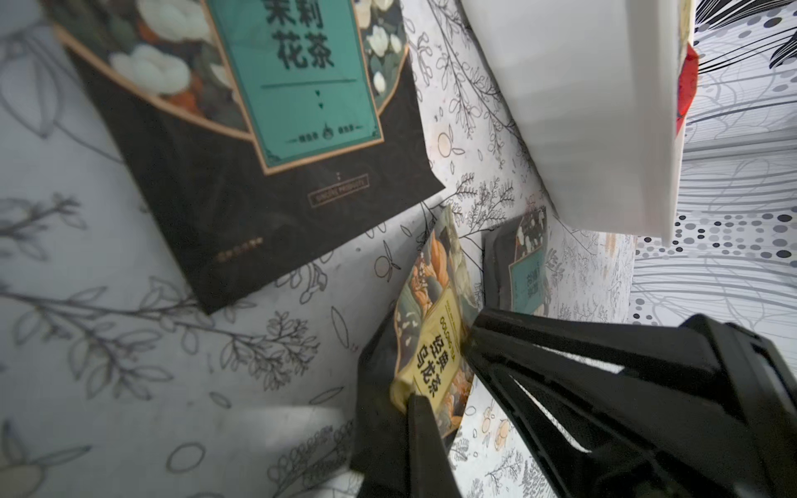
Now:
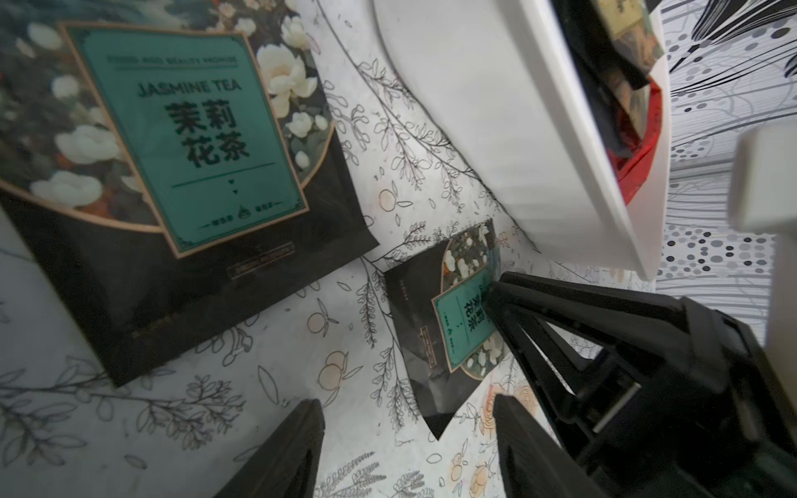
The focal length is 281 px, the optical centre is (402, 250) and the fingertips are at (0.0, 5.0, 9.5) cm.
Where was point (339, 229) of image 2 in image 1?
[408, 167]
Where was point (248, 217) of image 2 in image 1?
[331, 138]
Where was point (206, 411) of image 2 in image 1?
[285, 350]
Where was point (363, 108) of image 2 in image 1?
[428, 37]
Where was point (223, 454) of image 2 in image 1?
[300, 396]
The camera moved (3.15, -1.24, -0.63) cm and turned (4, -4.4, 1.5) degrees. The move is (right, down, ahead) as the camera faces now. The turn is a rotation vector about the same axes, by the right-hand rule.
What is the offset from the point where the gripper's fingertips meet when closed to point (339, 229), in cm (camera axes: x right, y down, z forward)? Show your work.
Same point in image 1: (408, 167)
Lens distortion: small
Without the rotation = (408, 167) rotated by (-4, 4.4, -1.5) degrees = (427, 187)
Shift in x = 427 − 339 = 88 px
Pixels from centre = 427 − 402 = 25 px
Depth = (focal length × move right − pixels from centre × move ahead) ÷ shift = (281 × 3.15 − 25 × (-0.63)) ÷ 88 = (885.15 − (-15.75)) ÷ 88 = 900.9 ÷ 88 = 10.2 cm
Right of the camera = (x − centre x) × depth ÷ focal length = (339 − 402) × 10.2 ÷ 281 = -2.3 cm
Down from the camera = (y − centre y) × depth ÷ focal length = (229 − 250) × 10.2 ÷ 281 = -0.8 cm
From the fingertips = (right, down, depth) − fingertips = (-2.3, -0.8, 10.2) − (0.0, 5.0, 9.5) = (-2.3, -5.8, 0.7) cm
Between the fingers? no
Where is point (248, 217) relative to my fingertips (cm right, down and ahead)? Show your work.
Same point in image 1: (331, 138)
Lens distortion: small
Without the rotation = (331, 138) rotated by (-4, 4.4, -1.5) degrees = (352, 163)
Shift in x = 352 − 248 = 104 px
Pixels from centre = 352 − 402 = -50 px
Depth = (focal length × move right − pixels from centre × move ahead) ÷ shift = (281 × 3.15 − (-50) × (-0.63)) ÷ 104 = (885.15 − 31.5) ÷ 104 = 853.65 ÷ 104 = 8.2 cm
Right of the camera = (x − centre x) × depth ÷ focal length = (248 − 402) × 8.2 ÷ 281 = -4.5 cm
Down from the camera = (y − centre y) × depth ÷ focal length = (217 − 250) × 8.2 ÷ 281 = -1.0 cm
From the fingertips = (right, down, depth) − fingertips = (-4.5, -1.0, 8.2) − (0.0, 5.0, 9.5) = (-4.5, -6.0, -1.3) cm
Between the fingers? no
